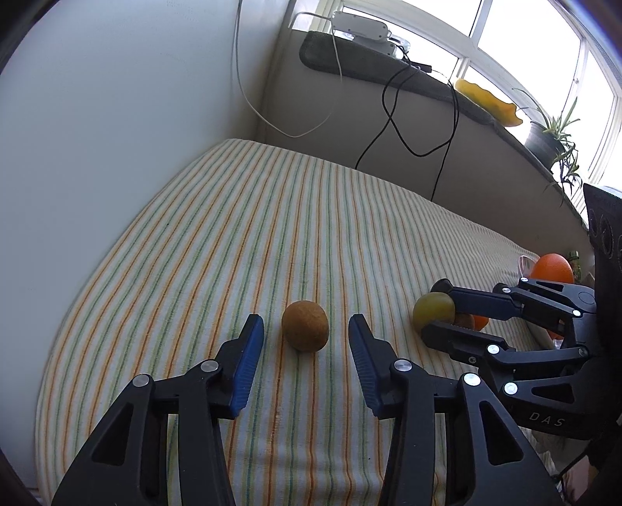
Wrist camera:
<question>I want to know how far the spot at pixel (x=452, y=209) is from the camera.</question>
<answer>The camera is 52.3 cm from the spot at pixel (x=452, y=209).</answer>
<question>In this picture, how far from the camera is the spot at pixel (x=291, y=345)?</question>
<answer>About 12.1 cm.</answer>
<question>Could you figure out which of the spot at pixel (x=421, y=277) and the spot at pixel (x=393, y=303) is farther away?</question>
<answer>Probably the spot at pixel (x=421, y=277).</answer>
